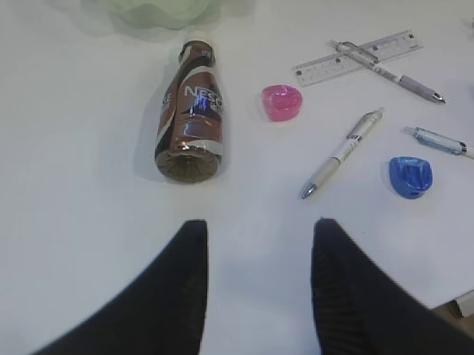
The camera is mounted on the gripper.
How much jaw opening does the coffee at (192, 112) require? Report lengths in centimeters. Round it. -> 5 cm
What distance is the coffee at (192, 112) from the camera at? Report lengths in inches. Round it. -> 15 in
